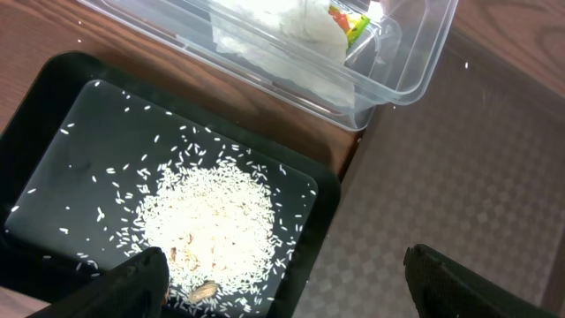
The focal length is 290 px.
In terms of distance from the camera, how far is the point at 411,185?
1.042 feet

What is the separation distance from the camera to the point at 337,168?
1.004 feet

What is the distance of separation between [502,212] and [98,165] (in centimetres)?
44.1

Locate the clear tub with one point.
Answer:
[406, 61]

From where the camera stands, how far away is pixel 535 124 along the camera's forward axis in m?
0.354

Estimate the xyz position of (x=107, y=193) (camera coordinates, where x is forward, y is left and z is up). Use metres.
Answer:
(0.263, 0.164, -0.031)

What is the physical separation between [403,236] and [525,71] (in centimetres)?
27.1

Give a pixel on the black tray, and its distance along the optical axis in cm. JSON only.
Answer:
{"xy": [53, 115], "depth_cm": 25.3}

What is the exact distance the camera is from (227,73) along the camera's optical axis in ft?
0.964

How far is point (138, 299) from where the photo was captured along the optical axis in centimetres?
8.2

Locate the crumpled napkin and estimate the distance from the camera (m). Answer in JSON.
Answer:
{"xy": [282, 26], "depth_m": 0.267}

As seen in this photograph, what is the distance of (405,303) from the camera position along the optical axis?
1.001 ft

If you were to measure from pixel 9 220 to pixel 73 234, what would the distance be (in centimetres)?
5.3

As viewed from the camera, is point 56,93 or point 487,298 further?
point 56,93

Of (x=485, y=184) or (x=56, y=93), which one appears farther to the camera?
(x=485, y=184)

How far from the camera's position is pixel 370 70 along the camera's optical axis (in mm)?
310

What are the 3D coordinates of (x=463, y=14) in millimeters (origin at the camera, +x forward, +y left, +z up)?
(352, -222, 180)

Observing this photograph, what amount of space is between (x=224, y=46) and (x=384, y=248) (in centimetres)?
25.9

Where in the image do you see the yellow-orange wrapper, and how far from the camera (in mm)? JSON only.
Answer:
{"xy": [348, 21], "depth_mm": 296}

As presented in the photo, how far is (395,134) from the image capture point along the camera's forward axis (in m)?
0.319

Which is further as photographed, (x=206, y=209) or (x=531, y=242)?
(x=531, y=242)
